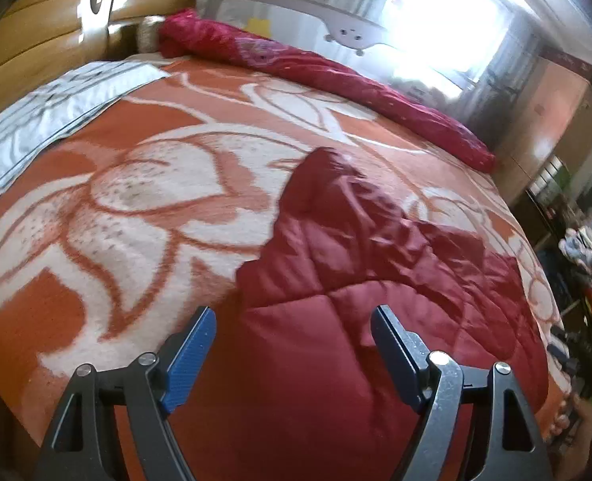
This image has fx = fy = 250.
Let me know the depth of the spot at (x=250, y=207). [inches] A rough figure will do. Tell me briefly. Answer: From the lens, the spot at (x=250, y=207) is about 13 inches away.
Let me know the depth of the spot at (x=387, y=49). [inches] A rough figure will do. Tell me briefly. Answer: From the lens, the spot at (x=387, y=49) is about 44 inches away.
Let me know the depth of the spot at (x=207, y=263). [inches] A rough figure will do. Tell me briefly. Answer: From the lens, the spot at (x=207, y=263) is about 10 inches away.
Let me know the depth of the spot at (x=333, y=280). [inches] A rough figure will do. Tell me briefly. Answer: From the lens, the spot at (x=333, y=280) is about 7 inches away.
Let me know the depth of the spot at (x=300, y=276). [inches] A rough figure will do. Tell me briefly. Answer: From the lens, the spot at (x=300, y=276) is about 7 inches away.
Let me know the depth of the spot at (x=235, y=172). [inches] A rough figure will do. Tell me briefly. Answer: From the lens, the spot at (x=235, y=172) is about 15 inches away.
